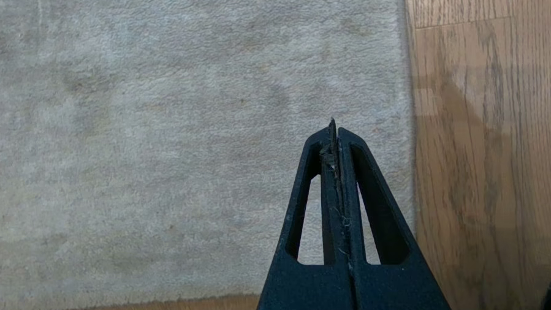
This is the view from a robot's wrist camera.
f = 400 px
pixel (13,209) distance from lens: 24 in.
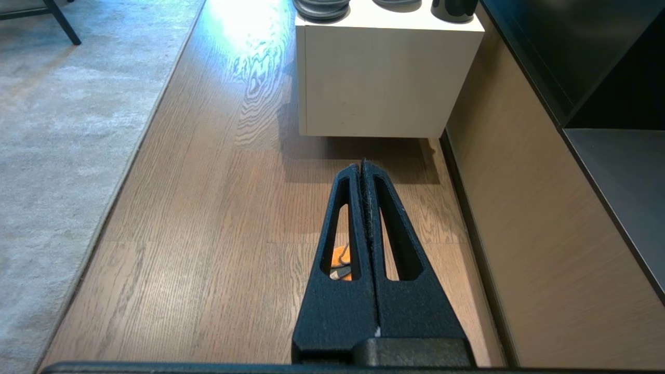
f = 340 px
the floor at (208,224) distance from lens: 33 in.
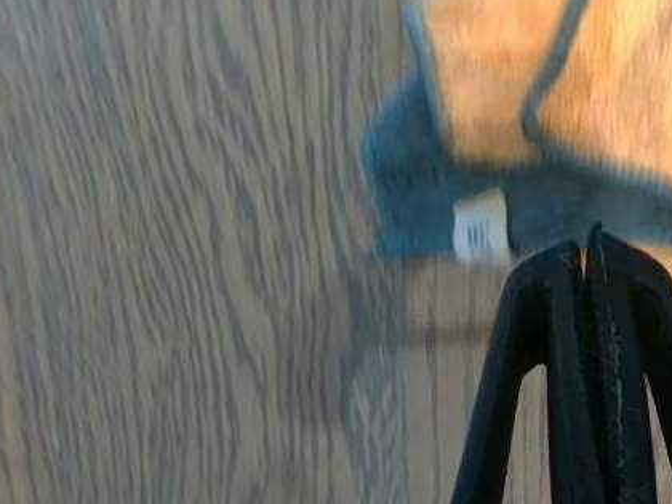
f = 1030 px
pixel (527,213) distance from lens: 12 in.
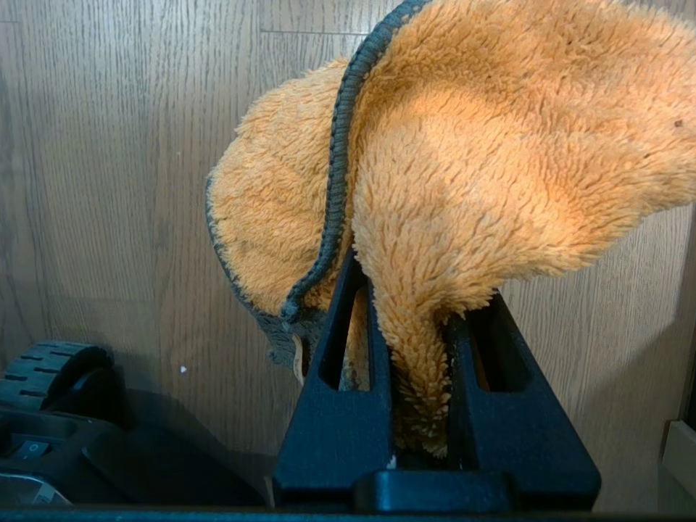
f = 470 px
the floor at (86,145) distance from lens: 21 in.
